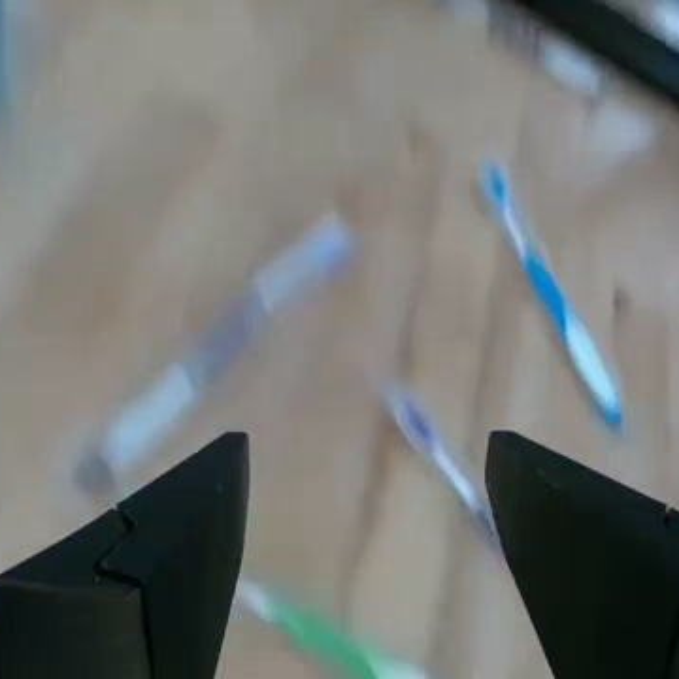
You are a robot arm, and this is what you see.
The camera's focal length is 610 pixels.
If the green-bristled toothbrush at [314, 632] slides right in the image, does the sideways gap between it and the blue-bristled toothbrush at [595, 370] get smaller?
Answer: Yes.
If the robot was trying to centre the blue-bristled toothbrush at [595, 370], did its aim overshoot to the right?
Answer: No.
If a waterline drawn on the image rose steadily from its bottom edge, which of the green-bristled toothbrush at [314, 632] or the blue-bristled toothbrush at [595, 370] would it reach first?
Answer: The green-bristled toothbrush.
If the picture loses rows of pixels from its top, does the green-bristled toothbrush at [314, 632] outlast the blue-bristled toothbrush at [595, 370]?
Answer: Yes.
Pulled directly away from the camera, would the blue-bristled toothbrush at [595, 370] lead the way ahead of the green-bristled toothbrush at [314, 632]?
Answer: Yes.
